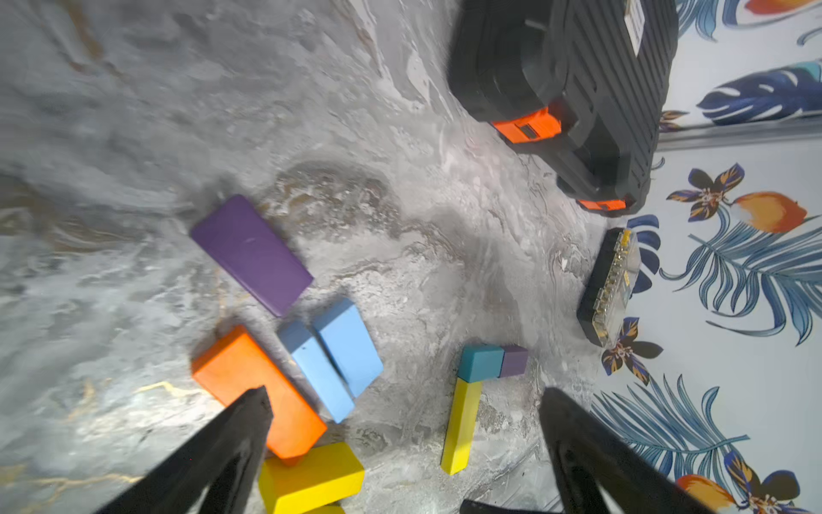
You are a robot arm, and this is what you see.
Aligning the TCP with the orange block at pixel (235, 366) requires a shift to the left.
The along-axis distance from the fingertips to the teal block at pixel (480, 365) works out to 15.2 centimeters.
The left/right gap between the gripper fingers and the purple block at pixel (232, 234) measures 8.5 centimeters to the left.
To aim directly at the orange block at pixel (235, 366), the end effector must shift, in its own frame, down.
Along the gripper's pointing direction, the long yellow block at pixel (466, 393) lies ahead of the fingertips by 13.3 centimeters.
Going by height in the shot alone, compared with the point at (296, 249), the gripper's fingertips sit lower.
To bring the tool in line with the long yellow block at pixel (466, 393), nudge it right.
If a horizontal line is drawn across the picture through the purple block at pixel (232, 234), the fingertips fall below it.
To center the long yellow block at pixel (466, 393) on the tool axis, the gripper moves 6.3 centimeters to the right and 16.9 centimeters down.
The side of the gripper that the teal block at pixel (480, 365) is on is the right.
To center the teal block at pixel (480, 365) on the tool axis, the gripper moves 8.0 centimeters to the right and 15.3 centimeters down.
